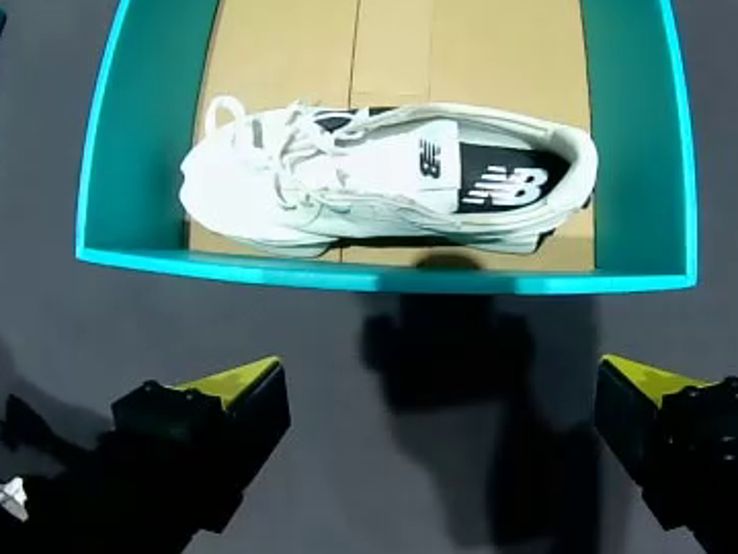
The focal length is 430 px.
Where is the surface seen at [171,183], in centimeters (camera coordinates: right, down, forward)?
(-16.9, -7.2, 33.5)

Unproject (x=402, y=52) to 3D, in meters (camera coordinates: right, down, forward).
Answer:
(0.024, -0.190, 0.335)

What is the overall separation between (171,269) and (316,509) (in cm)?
26.9

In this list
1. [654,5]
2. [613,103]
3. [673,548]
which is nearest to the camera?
[654,5]

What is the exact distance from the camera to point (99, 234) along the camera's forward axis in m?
0.242

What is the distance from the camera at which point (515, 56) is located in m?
0.327

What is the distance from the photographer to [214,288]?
36.5cm

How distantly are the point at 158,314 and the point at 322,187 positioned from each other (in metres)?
0.223

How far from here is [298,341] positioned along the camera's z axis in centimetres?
36.0

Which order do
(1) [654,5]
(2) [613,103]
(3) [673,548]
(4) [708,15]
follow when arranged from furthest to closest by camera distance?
(3) [673,548]
(4) [708,15]
(2) [613,103]
(1) [654,5]

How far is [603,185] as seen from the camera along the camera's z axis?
1.022 feet

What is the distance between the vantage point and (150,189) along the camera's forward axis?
30.3 centimetres

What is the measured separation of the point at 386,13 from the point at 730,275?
1.388 ft

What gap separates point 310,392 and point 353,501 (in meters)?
0.112

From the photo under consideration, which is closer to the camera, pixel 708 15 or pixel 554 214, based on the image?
pixel 554 214

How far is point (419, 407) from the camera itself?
353 mm

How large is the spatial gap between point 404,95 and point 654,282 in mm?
245

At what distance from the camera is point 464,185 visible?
11.46 inches

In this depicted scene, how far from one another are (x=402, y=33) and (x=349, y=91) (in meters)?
0.071

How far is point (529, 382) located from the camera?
0.344 meters

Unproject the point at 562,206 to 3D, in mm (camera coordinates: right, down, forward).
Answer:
(110, -39, 228)

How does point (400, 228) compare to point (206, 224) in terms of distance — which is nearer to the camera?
point (400, 228)

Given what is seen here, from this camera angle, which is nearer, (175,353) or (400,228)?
(400,228)
